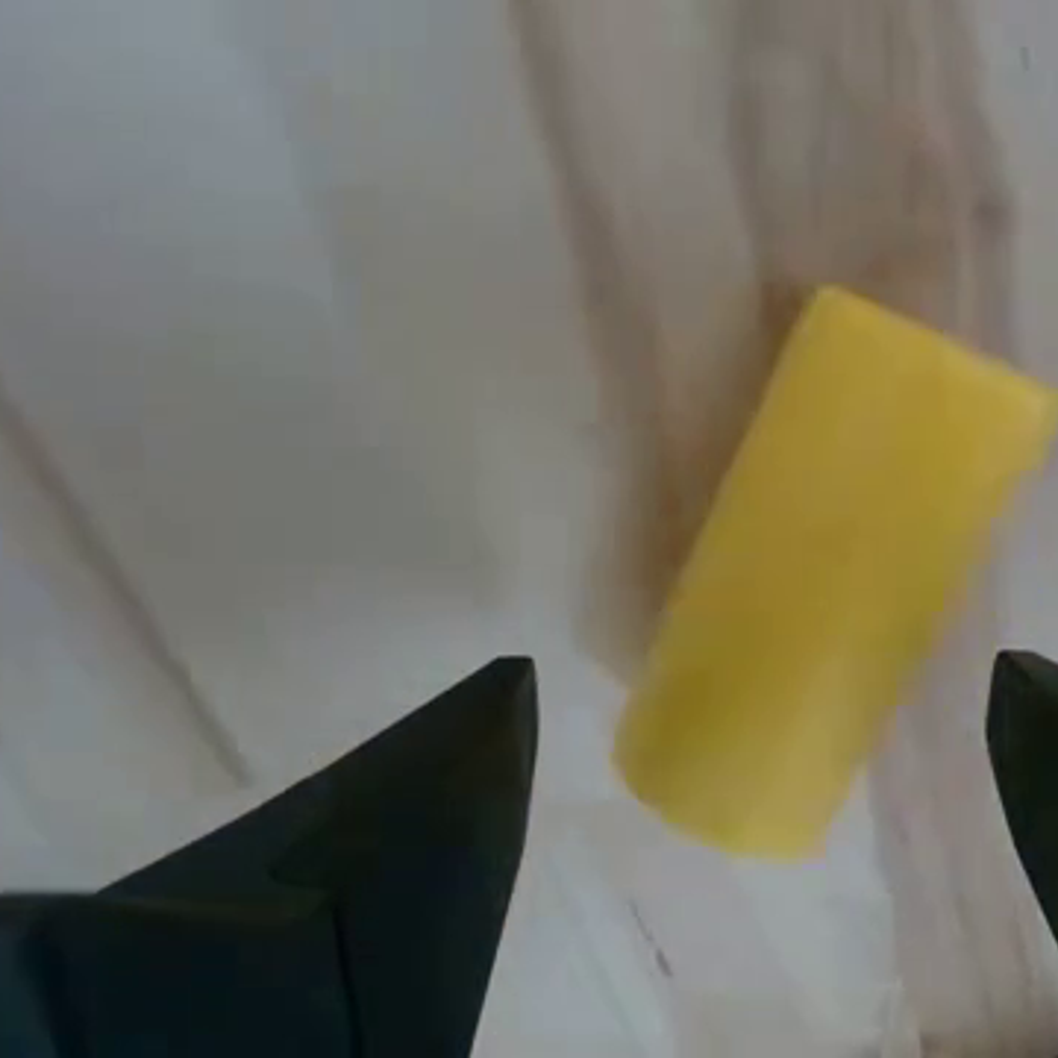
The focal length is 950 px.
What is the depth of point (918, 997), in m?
0.177
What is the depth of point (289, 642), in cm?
11.4
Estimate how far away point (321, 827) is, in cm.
6.4
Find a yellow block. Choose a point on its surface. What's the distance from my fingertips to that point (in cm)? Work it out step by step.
Where the fingertips would meet: at (767, 698), depth ≈ 10.9 cm
Yellow block: at (839, 559), depth ≈ 9.9 cm
Ahead = object depth − fingertip depth = 9.9 − 10.9 = -1.0 cm
Right of the fingertips ≈ 0.7 cm
Down from the fingertips ≈ -1.6 cm
Total distance = √(ahead² + right² + down²) = √((-1.0)² + 0.7² + (-1.6)²) = 2.0 cm
